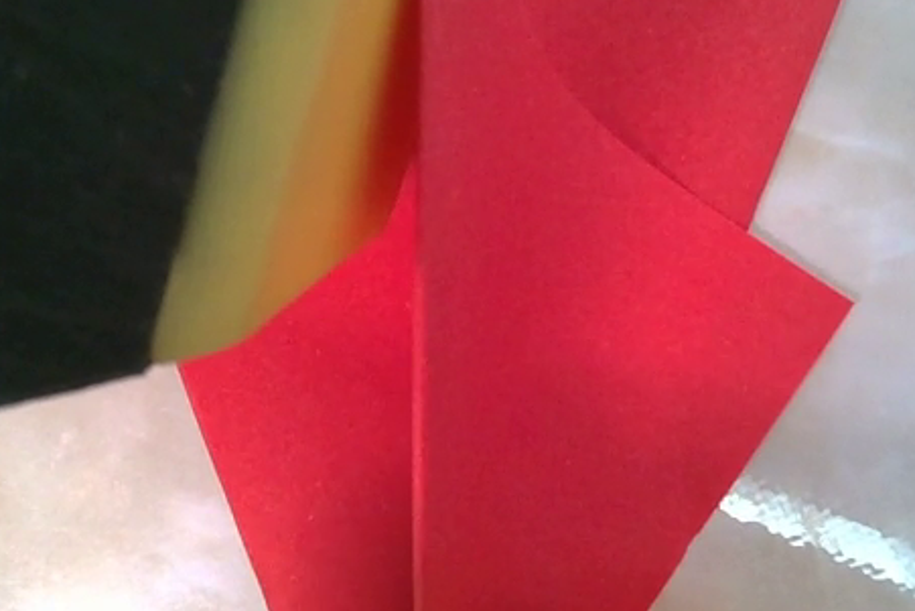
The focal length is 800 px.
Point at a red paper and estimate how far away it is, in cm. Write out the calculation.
Location: (301, 406)
Opposite edges: (199, 420), (410, 422)
Apparent size = √((410 - 199)² + (422 - 420)²) = 211 px
Real size ≈ 2.6 cm
Distance = focal length · real size / apparent size = 800 · 2.6 / 211 = 9.9 cm
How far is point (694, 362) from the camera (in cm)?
9.7
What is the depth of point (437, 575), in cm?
9.6
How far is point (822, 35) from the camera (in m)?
0.096
